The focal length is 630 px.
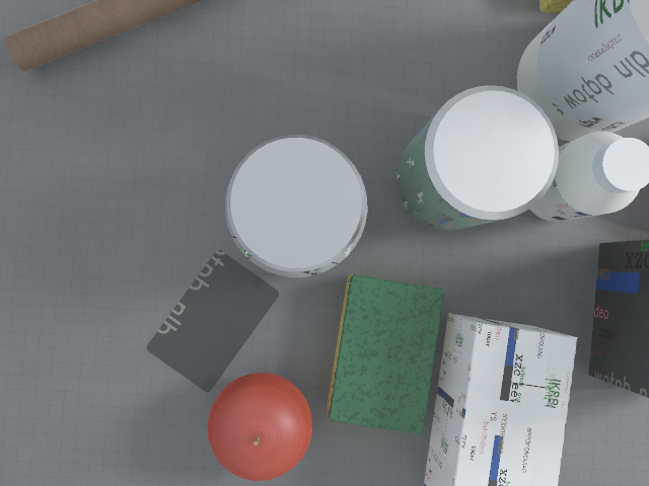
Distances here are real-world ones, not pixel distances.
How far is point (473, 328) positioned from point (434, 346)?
0.04 metres

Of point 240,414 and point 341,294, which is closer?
point 240,414

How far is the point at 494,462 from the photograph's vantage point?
372 mm

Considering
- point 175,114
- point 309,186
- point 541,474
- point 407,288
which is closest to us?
point 309,186

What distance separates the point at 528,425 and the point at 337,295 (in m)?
0.15

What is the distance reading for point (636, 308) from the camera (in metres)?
0.40

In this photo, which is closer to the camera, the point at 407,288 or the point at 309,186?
the point at 309,186

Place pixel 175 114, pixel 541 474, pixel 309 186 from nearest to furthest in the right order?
pixel 309 186 → pixel 541 474 → pixel 175 114

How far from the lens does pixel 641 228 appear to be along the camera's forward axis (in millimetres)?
456

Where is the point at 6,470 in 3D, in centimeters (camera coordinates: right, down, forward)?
(-21.7, 15.6, 43.3)

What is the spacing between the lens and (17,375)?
436 mm

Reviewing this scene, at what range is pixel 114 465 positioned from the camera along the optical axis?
436 mm

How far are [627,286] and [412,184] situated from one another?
156mm

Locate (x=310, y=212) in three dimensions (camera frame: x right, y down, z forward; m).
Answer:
(-0.007, -0.016, 0.327)

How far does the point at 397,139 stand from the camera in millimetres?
452

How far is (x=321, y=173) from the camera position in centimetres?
32.8

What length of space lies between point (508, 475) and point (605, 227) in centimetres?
19.4

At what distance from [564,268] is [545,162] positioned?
137 millimetres

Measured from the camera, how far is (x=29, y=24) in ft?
1.46

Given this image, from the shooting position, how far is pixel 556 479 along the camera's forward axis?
373mm

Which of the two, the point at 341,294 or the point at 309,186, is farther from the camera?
the point at 341,294

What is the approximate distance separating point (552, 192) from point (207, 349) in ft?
0.83

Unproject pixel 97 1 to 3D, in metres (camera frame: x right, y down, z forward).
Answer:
(-0.151, -0.162, 0.424)
